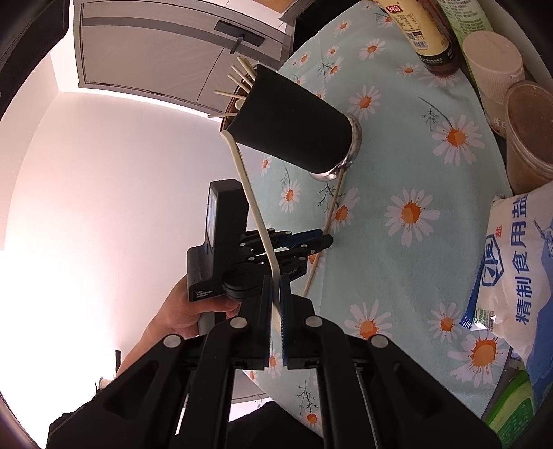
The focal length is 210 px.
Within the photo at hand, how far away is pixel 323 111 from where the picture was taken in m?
0.23

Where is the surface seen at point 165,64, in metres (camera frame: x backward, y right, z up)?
(-0.926, -0.710, 1.079)

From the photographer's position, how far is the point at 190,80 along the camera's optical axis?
3.681ft

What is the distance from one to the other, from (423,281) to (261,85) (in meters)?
0.26

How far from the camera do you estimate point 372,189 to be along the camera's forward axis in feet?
0.77

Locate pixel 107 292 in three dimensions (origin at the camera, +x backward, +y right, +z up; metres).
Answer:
(-1.041, -1.111, -0.421)

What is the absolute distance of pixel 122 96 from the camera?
1103mm

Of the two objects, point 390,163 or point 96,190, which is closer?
point 390,163

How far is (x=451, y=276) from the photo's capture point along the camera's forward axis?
137 millimetres

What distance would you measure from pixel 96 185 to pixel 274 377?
4.987ft

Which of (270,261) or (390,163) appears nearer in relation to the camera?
(270,261)

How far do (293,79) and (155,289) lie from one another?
141.0 cm

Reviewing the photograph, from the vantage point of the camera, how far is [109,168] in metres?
1.10

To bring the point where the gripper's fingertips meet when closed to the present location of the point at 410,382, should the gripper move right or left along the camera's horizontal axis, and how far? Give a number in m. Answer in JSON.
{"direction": "right", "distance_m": 0.043}

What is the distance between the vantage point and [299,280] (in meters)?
0.32

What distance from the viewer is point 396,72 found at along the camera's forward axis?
202 millimetres

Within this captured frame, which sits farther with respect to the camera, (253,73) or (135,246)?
(135,246)

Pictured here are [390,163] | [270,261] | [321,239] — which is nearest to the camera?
[270,261]

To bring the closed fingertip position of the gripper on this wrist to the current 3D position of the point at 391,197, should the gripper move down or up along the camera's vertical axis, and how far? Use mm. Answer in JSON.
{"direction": "up", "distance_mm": 72}

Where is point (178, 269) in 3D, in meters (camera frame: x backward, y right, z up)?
(-1.354, -0.666, -0.279)

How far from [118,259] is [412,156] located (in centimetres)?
152.2

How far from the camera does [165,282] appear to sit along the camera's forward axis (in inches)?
50.50

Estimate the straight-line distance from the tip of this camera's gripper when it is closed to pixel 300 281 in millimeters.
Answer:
197

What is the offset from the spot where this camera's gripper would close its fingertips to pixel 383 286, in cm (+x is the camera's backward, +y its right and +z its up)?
(-7.1, 11.5, -2.4)

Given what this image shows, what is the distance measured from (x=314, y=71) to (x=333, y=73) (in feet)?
0.28

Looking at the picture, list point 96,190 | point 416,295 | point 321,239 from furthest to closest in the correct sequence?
point 96,190 → point 321,239 → point 416,295

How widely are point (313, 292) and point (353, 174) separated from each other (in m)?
0.17
